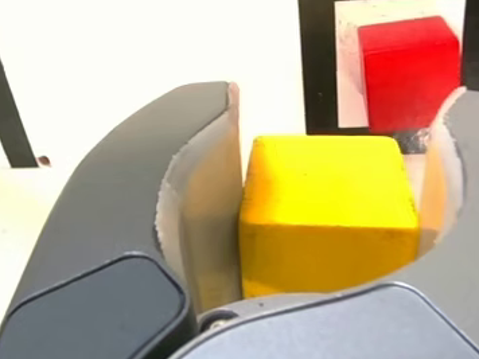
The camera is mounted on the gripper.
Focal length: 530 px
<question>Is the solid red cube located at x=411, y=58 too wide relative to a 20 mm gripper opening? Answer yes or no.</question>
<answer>Yes</answer>
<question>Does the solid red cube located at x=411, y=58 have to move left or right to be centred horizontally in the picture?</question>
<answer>Left</answer>
